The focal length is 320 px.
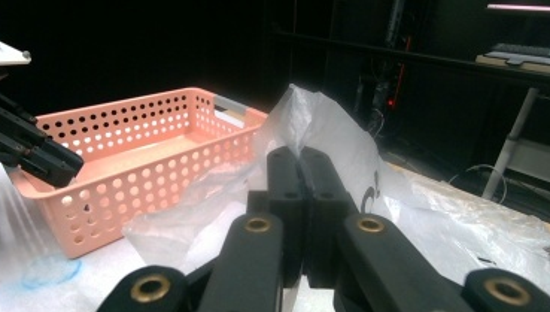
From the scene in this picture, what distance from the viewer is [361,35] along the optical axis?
62.53 inches

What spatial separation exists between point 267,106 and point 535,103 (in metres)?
1.116

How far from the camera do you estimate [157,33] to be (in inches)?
47.36

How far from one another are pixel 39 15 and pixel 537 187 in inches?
80.17

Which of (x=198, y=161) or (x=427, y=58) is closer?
(x=198, y=161)

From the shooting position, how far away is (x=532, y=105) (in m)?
1.334

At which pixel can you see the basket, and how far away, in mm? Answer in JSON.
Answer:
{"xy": [140, 135], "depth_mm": 514}

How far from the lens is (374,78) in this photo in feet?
6.341

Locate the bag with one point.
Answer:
(327, 126)

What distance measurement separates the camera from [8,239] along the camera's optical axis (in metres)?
0.325

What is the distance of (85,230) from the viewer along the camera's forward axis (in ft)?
0.977

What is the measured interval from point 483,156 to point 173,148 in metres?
1.561

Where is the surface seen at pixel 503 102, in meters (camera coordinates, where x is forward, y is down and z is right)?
(1.459, -0.238, 1.016)

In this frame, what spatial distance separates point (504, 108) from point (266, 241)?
1.740m

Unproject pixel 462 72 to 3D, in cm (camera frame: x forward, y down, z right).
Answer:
(96.3, -24.5, 55.1)

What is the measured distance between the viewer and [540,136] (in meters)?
1.356

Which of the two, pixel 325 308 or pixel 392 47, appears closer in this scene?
pixel 325 308

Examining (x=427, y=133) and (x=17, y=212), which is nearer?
(x=17, y=212)

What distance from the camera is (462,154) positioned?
1.667 m
